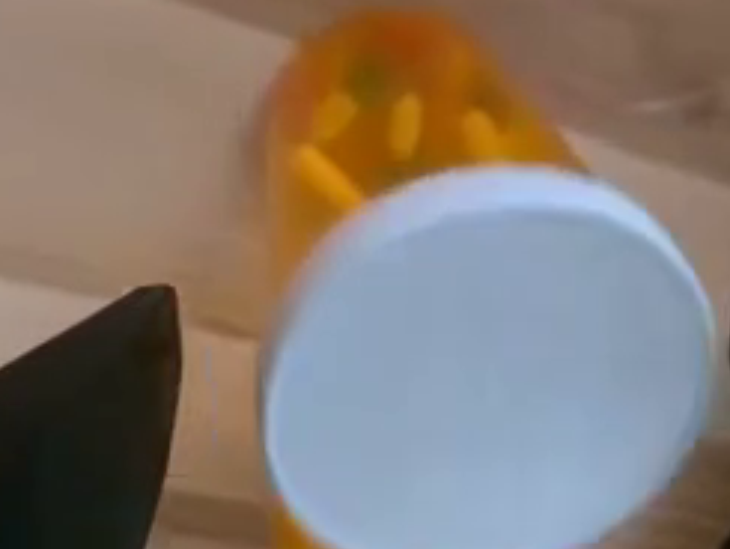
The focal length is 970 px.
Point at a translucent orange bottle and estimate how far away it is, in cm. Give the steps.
Location: (490, 359)
Edge pixels: (266, 352), (707, 352)
Size in the image = 707 - 266 = 441 px
True size ≈ 4.4 cm
Distance from the camera = focal length * true size / size in the image = 970 * 4.4 / 441 = 9.7 cm
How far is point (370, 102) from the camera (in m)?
0.13
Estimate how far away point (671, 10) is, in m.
0.15
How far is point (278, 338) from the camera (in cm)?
9.2
